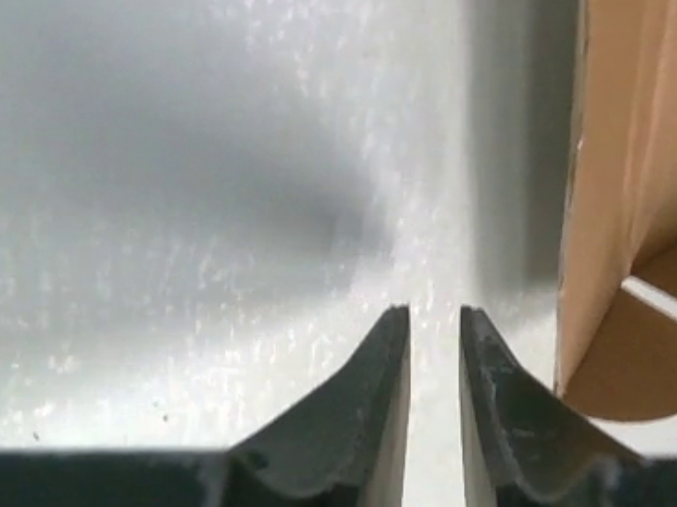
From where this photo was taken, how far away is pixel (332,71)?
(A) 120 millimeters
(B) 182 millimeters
A
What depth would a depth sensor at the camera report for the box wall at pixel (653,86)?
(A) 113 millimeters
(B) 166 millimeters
B
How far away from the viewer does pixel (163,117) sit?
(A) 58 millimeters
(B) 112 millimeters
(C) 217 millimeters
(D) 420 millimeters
B
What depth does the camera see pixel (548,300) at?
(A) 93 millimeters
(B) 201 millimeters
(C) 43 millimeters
B
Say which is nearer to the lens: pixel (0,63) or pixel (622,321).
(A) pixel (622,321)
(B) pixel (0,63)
B
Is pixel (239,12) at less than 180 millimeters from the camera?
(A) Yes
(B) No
A
